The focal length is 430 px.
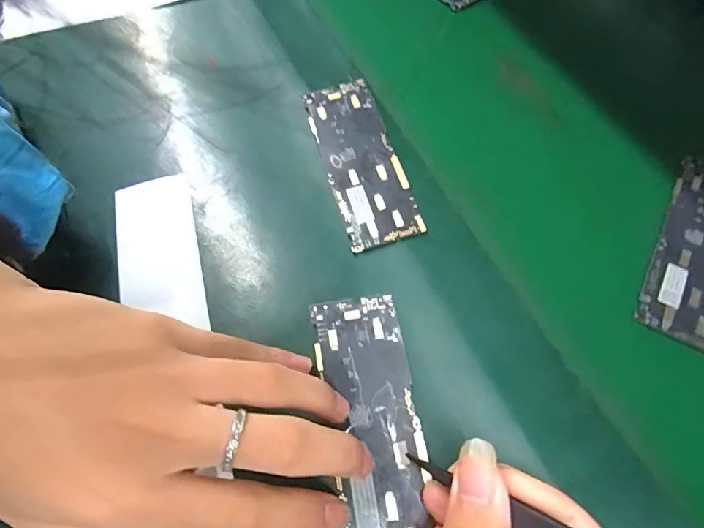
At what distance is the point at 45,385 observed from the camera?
142 millimetres

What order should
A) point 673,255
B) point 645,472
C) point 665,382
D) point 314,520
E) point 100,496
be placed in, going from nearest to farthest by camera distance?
point 100,496
point 314,520
point 645,472
point 665,382
point 673,255

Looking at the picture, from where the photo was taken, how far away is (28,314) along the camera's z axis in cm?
15.1

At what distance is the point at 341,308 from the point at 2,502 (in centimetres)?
15.6

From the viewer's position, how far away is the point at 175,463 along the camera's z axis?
0.151 metres

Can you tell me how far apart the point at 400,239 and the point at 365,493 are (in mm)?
130

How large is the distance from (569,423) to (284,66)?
0.290 meters

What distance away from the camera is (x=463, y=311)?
0.761 ft

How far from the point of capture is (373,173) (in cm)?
26.7

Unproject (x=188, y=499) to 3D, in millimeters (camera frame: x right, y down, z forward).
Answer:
(-58, 83, 151)

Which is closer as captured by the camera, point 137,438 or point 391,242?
point 137,438

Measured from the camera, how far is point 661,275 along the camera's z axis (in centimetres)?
24.3

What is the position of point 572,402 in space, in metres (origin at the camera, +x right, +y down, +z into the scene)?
(0.105, 0.066, 0.211)

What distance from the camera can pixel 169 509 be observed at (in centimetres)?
14.8

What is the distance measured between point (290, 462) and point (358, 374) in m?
0.069

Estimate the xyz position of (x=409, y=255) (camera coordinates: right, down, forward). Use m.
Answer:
(0.032, -0.005, 0.245)

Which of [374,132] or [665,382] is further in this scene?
[374,132]

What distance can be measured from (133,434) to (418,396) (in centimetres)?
12.6

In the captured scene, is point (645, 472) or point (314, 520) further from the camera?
point (645, 472)

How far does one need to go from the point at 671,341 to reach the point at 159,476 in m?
0.247

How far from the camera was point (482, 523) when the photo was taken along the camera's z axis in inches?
5.88

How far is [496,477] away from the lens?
0.511 ft

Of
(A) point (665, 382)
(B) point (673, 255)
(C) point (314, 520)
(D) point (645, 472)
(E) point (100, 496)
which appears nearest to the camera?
(E) point (100, 496)
